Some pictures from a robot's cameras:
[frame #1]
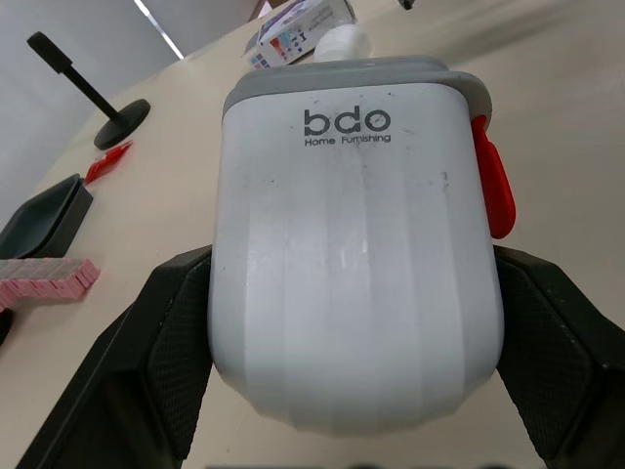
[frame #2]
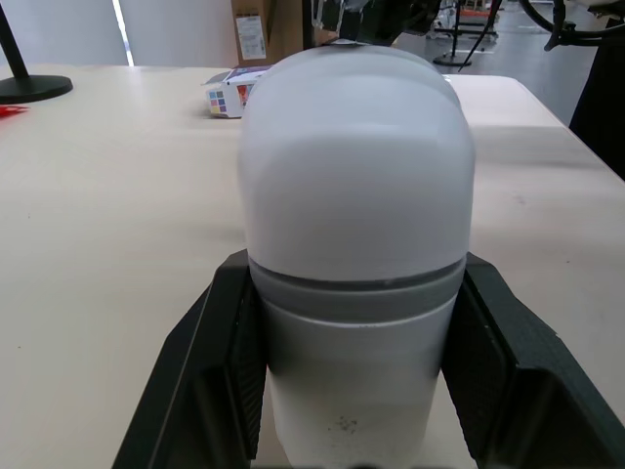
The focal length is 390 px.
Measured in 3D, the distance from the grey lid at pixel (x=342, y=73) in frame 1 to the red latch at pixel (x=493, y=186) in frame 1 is 4.5 centimetres.
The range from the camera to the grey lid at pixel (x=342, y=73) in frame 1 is 8.8 centimetres.
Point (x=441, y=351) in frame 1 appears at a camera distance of 6.7 centimetres.
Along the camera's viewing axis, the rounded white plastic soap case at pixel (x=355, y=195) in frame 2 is 5.9 centimetres out.
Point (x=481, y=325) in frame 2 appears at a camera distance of 6.4 centimetres.
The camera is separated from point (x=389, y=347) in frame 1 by 6.7 centimetres.
